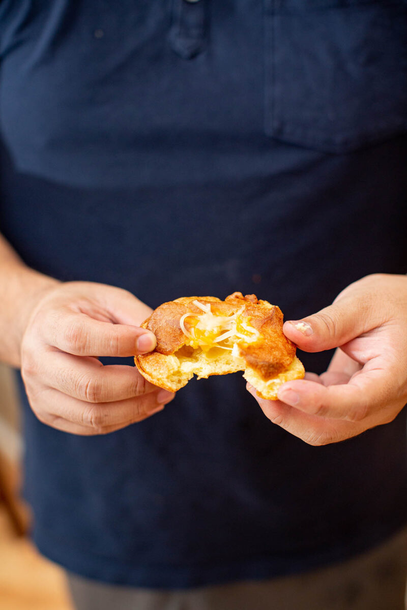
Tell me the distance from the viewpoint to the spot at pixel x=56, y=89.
43.3 centimeters.
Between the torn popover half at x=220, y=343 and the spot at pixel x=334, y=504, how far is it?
19.6 centimeters.
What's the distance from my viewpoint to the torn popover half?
37.0 centimeters.
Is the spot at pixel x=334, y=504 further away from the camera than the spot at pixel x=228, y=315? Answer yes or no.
Yes.
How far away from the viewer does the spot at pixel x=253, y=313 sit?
36.7 centimeters.
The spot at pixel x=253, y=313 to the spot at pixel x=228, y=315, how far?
1.4 centimeters.
